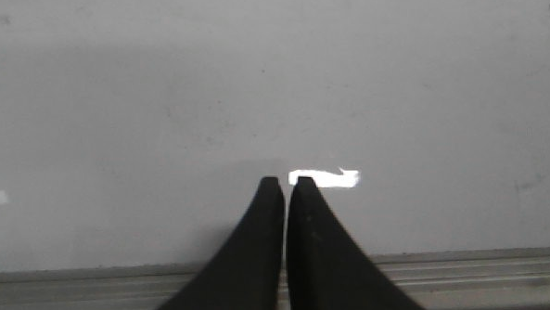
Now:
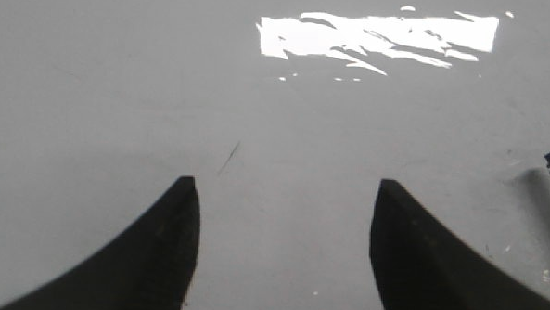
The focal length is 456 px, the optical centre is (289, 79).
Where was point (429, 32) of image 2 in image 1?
out of view
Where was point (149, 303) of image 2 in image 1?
on the gripper
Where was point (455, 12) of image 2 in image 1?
out of view
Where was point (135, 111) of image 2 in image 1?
out of view
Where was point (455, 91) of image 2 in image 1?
out of view
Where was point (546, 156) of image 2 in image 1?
out of view
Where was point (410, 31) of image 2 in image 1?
out of view
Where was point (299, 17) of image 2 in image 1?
out of view
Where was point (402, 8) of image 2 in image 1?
out of view
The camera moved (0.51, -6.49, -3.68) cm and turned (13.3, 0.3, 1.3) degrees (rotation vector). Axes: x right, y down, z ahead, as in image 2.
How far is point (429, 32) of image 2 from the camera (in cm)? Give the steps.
Same point in image 1: out of view, so can't triangulate
Estimated depth: about 23.8 cm
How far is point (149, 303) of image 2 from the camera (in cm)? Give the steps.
Same point in image 1: it moves with the camera, so can't triangulate
Estimated depth: about 7.5 cm
